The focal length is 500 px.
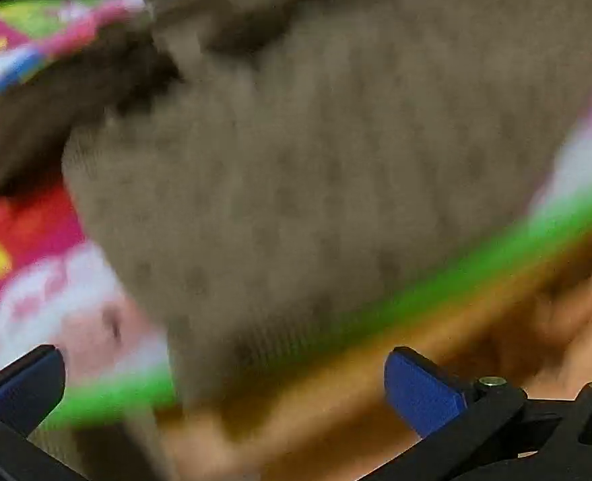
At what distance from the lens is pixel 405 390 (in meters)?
0.125

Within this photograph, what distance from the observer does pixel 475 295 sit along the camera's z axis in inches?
7.33

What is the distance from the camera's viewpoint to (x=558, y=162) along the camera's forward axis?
8.58 inches

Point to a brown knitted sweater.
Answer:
(330,162)

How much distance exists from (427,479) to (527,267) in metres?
0.144

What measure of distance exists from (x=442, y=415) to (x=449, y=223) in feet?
0.357

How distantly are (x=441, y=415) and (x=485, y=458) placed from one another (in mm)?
28

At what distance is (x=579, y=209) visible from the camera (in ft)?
0.652

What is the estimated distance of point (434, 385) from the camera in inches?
4.42

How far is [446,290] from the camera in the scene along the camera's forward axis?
7.48 inches

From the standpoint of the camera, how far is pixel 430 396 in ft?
0.372

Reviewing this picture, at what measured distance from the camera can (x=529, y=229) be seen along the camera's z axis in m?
0.199

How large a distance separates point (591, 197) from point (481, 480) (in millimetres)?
182

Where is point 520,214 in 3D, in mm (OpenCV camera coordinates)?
(98, -11, 204)

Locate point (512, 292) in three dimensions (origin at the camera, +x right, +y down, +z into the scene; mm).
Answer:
(86, 20, 187)
